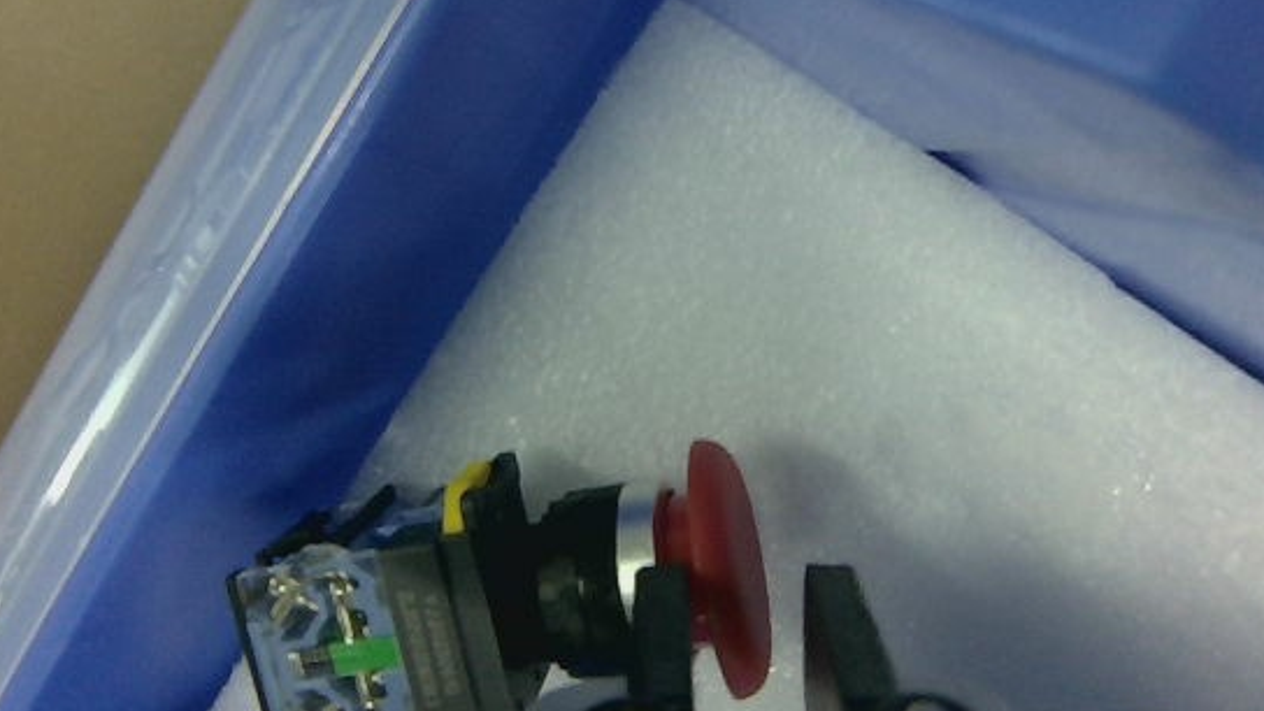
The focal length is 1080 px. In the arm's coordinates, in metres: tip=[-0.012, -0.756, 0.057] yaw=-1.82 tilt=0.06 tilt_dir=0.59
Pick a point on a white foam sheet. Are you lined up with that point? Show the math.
White foam sheet: at (1095, 526)
Going straight down, the gripper lands at: (742, 636)
Error right in the picture ~ 0.060 m
Error up in the picture ~ 0.007 m
Picture right, in the arm's axes = (cos(yaw), sin(yaw)) = (cos(-1.82), sin(-1.82)) = (-0.247, -0.969)
Picture up, in the arm's axes = (-sin(yaw), cos(yaw)) = (0.969, -0.247)
Move = error right * picture right + error up * picture up = 0.060 * (-0.247, -0.969) + 0.007 * (0.969, -0.247) = (-0.008, -0.060) m
Target = tip + move = (-0.012, -0.756) + (-0.008, -0.060) = (-0.020, -0.816) m
Length of the move = sqrt((-0.008)**2 + (-0.060)**2) = 0.061 m
Lined up (within 0.02 m)? 0.061 >= 0.02, so no
